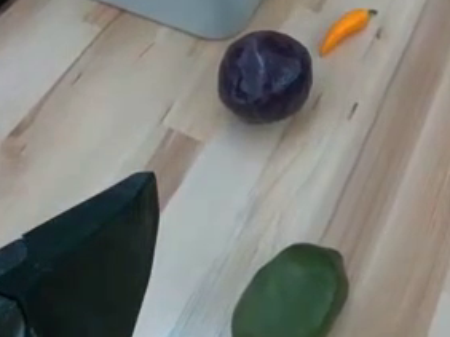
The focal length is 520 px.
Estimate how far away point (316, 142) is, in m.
0.36
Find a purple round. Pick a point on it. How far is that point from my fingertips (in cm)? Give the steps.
Where the fingertips would meet: at (311, 199), depth ≈ 11.0 cm
Purple round: at (265, 77), depth ≈ 33.1 cm
Forward = object depth − fingertip depth = 33.1 − 11.0 = 22.1 cm
Right of the fingertips ≈ -0.9 cm
Down from the fingertips ≈ -3.9 cm
Total distance = √(forward² + right² + down²) = √(22.1² + (-0.9)² + (-3.9)²) = 22.5 cm
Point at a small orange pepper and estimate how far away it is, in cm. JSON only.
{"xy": [347, 27], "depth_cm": 40.5}
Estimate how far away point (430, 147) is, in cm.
35.7
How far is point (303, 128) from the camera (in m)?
0.37
